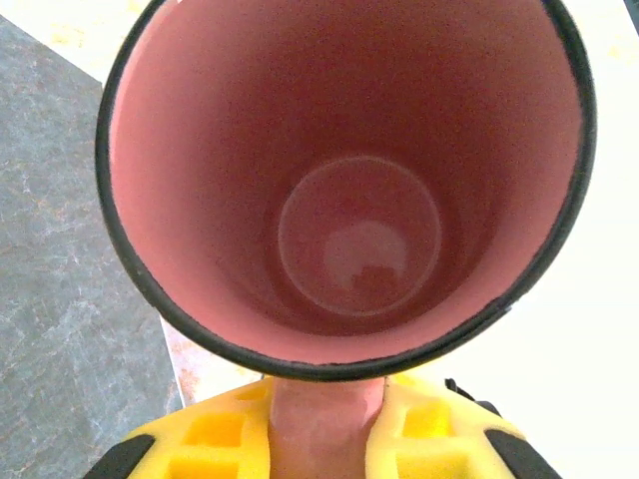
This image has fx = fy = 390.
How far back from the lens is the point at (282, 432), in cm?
Its depth is about 6.6 centimeters.
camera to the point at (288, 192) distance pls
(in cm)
Approximately 13.6 centimeters.
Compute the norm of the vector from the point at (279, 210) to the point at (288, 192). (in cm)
Roughly 0.7 centimeters in a straight line.
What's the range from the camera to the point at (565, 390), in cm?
About 66.4 centimeters from the camera.
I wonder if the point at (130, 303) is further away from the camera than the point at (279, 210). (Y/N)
Y
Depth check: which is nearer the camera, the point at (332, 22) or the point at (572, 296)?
It's the point at (332, 22).
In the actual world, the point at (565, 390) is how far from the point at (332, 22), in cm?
~77.5 centimeters
